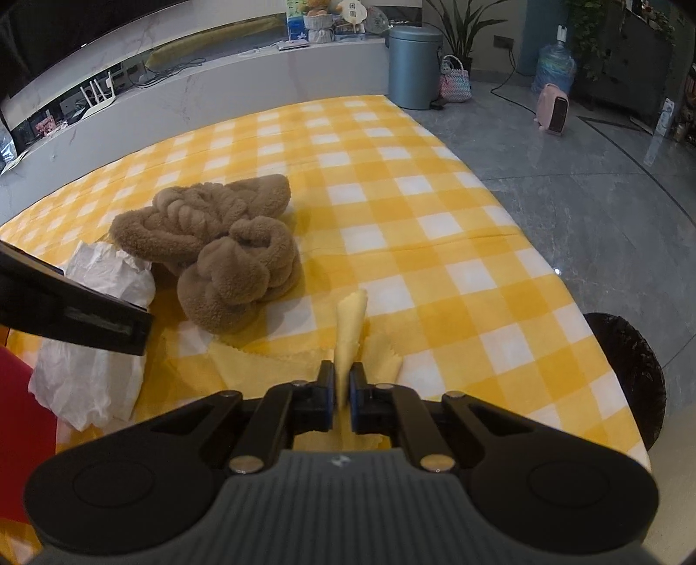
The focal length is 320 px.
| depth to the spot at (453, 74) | 49.7 inches |
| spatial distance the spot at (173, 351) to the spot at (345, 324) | 4.8 inches |
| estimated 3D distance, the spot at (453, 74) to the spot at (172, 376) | 66.3 inches |
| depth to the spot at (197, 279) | 6.3 inches |
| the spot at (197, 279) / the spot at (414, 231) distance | 6.0 inches |
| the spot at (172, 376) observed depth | 6.8 inches |
